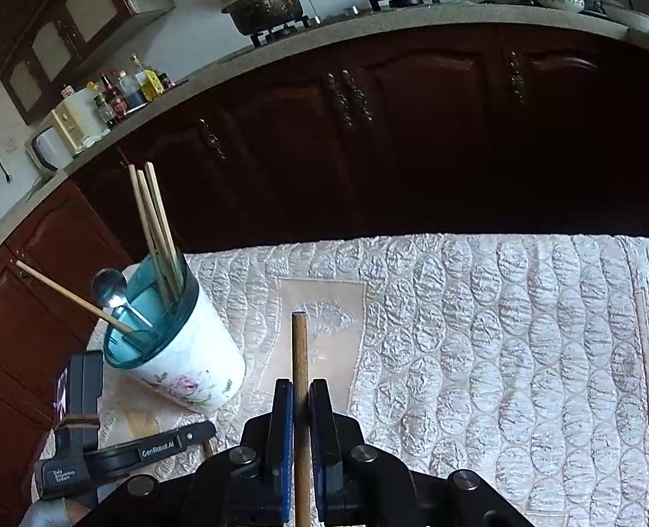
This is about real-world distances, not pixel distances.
The estimated distance from the spot at [45, 240] to the spot at [154, 98] is 72.7 cm.
Depth comparison of the spot at [489, 395] and the spot at [113, 247]: the farther is the spot at [113, 247].
From the camera's viewpoint, the closer of the spot at [376, 490] and the spot at [168, 334] is the spot at [376, 490].
Relative to the camera, the spot at [330, 495] sits at a depth of 6.3 cm.
